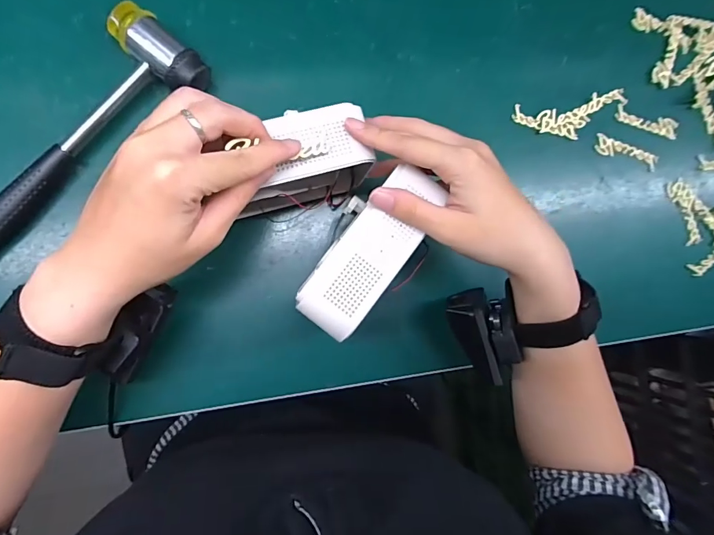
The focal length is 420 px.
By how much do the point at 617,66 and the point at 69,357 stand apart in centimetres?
50.9

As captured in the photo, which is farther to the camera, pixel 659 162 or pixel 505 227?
pixel 659 162

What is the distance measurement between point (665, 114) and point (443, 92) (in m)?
0.224

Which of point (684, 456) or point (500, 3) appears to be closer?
point (500, 3)

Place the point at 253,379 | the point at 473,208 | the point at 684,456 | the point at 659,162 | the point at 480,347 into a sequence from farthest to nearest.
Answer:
the point at 684,456 → the point at 659,162 → the point at 253,379 → the point at 480,347 → the point at 473,208

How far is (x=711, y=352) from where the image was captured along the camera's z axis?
428 mm

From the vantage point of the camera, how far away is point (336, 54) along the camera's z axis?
36.8 centimetres

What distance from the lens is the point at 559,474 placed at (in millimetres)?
326

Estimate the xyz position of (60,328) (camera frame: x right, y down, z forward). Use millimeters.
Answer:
(-156, 31, 218)

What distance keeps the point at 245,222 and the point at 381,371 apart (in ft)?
0.574

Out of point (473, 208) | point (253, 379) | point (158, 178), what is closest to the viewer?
point (158, 178)

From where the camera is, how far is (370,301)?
0.269 m

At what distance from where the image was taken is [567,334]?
289 mm

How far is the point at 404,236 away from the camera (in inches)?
10.74

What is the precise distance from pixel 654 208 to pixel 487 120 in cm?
18.8

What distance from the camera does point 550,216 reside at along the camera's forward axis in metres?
0.397

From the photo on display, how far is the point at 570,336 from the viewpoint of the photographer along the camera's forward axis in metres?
0.289

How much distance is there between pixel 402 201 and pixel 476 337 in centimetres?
11.5

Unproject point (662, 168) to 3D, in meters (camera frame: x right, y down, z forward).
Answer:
(0.295, -0.097, 0.408)

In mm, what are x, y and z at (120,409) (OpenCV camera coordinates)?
(-186, 111, 329)

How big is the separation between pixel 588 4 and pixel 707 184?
21.2cm

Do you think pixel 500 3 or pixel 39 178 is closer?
pixel 39 178

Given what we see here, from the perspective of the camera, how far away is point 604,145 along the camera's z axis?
1.317 ft
